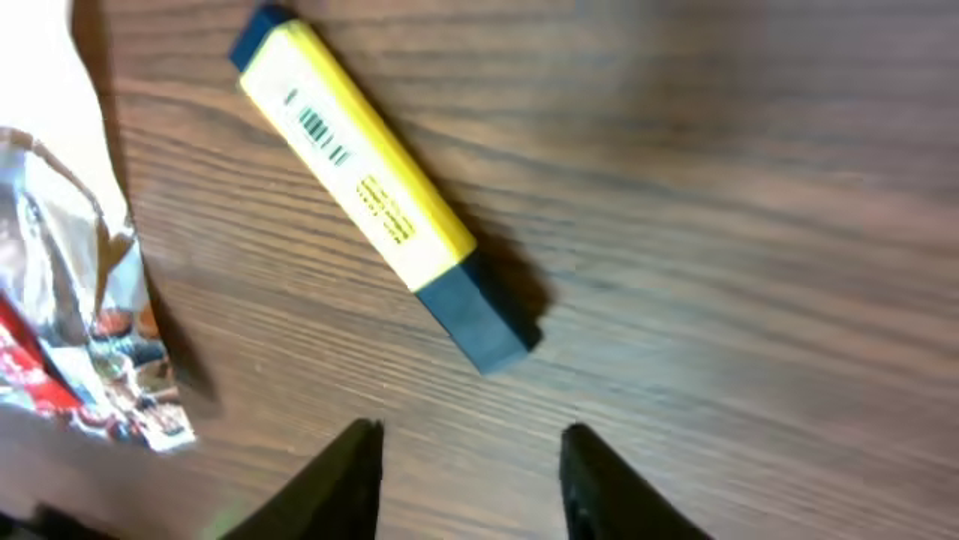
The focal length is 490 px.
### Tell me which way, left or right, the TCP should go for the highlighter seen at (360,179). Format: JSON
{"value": "left"}

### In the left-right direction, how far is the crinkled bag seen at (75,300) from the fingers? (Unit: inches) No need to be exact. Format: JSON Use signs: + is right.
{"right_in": -6}

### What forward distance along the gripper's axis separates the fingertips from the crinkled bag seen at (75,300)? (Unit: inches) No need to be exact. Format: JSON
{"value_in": 4}

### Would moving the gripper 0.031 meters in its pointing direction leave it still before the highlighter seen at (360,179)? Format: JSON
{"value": true}

